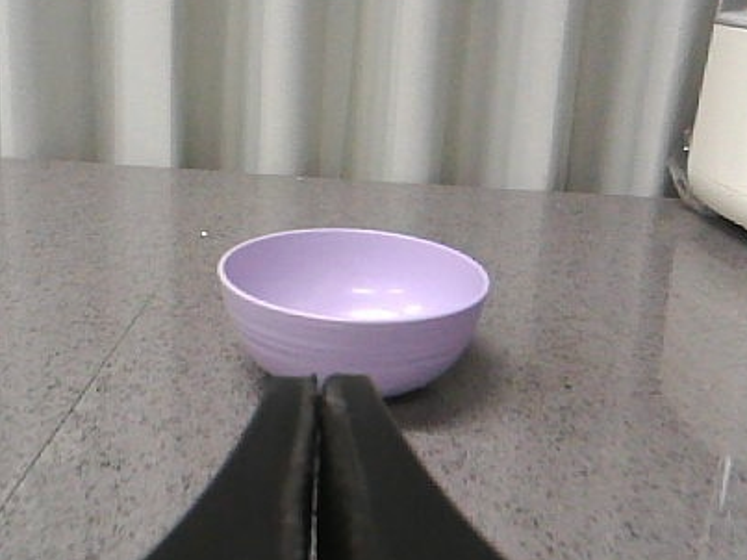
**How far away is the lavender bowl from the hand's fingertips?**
Estimated at 27 cm.

